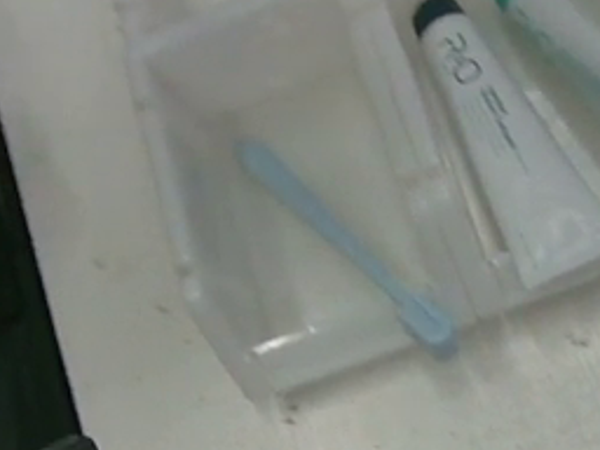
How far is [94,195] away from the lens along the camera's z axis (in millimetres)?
563

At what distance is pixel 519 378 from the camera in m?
0.439

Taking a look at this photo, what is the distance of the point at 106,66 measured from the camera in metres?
0.591

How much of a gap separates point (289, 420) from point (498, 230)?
144 mm

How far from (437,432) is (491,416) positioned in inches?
1.10

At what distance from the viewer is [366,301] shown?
47.4cm

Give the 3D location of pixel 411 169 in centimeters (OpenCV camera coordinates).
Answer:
(4.9, -2.4, 41.0)

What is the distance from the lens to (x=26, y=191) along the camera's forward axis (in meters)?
0.581

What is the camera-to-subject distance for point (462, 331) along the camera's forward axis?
45.8 cm

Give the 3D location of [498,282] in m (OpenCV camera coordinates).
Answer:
(0.091, 0.026, 0.420)

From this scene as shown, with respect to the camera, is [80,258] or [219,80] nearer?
[219,80]

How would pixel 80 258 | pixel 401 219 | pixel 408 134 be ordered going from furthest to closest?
pixel 80 258 > pixel 401 219 > pixel 408 134

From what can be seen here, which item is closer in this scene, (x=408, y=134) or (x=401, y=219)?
(x=408, y=134)

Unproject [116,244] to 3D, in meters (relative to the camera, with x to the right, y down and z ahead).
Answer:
(-0.105, 0.013, 0.546)

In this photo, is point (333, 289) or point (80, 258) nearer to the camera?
point (333, 289)

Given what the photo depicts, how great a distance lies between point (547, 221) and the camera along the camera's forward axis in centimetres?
40.7

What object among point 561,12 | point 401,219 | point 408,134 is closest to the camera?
point 408,134

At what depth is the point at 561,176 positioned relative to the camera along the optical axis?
1.363ft

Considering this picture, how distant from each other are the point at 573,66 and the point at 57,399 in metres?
0.327

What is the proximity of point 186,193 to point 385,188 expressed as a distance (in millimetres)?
106

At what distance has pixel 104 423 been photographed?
510 mm

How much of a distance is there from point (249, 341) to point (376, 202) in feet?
0.335

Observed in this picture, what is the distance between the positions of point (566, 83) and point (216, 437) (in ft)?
0.830
